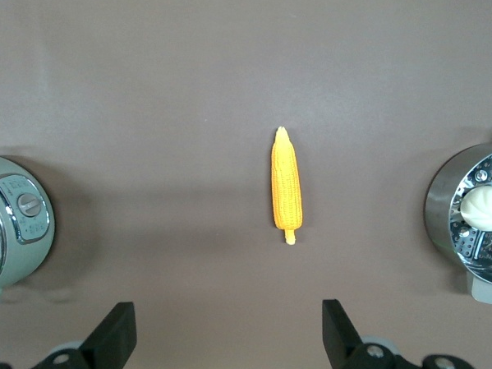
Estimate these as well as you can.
1. Gripper needs to face the yellow-orange corn cob. What's the shift across and up/down? (in cm)
7.2 to the right, then 4.6 up
2. What's the remaining forward stroke to the yellow-orange corn cob? (in cm) Just the number.
39.1
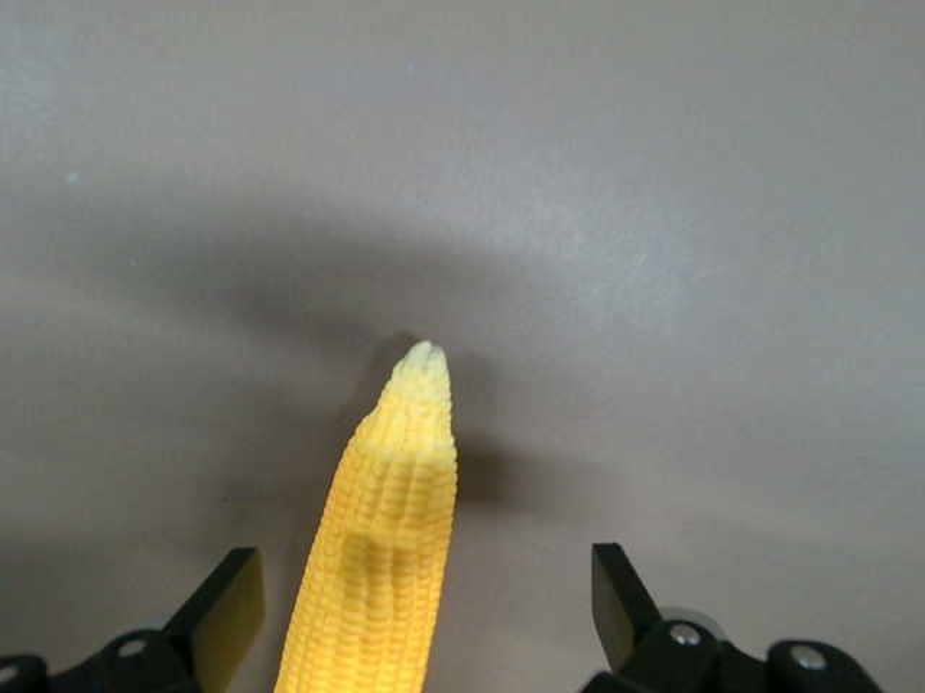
3. Gripper needs to face the yellow-orange corn cob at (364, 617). What's the shift across and up/down? (in cm)
2.0 to the left, then 2.2 down
